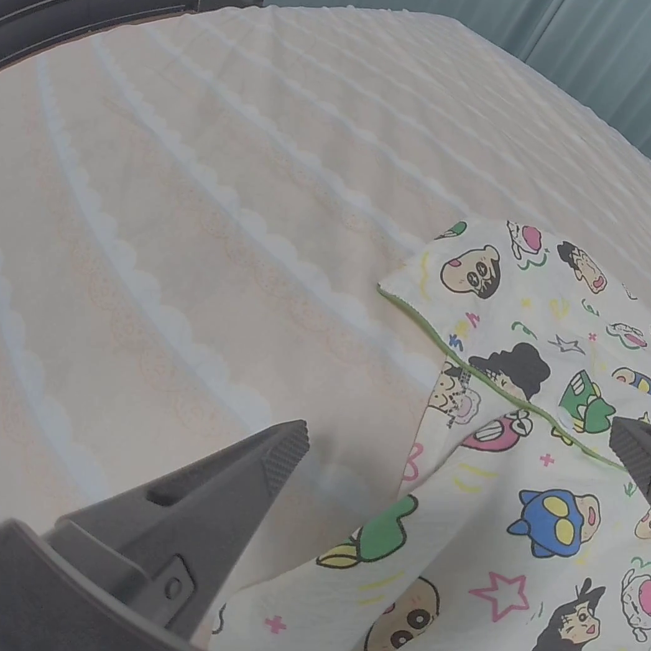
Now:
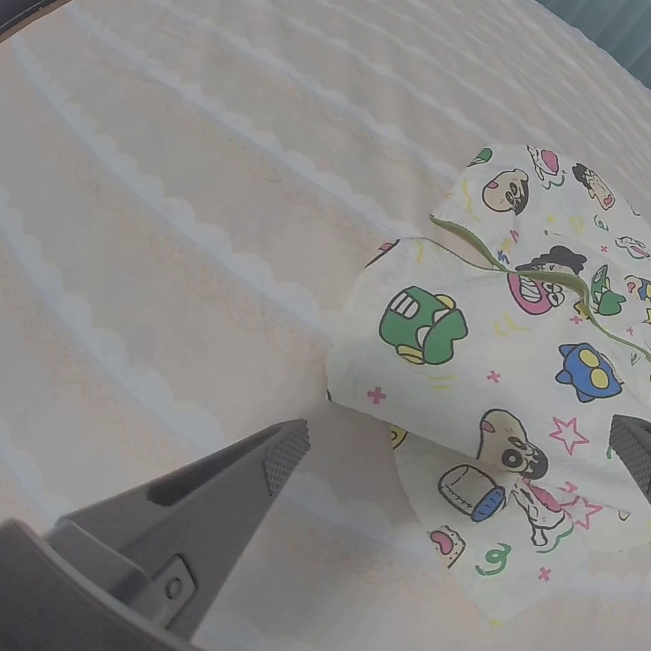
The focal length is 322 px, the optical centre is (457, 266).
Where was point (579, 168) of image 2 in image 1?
[565, 247]
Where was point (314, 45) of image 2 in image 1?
[303, 106]
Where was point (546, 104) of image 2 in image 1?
[543, 179]
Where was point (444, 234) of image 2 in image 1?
[390, 310]
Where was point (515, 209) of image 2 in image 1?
[481, 291]
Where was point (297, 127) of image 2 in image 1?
[260, 186]
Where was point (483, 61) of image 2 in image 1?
[479, 133]
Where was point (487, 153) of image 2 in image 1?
[461, 227]
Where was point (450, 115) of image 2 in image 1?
[429, 185]
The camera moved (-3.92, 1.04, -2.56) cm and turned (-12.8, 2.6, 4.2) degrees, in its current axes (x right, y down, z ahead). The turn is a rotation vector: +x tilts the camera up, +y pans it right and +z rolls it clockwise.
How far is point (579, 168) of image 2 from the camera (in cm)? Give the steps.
In image 1: (565, 247)
Lens distortion: too large to triangulate
Depth by eye: about 30.5 cm
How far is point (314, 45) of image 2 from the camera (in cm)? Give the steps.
In image 1: (303, 106)
Lens distortion: too large to triangulate
Depth by eye: about 25.9 cm
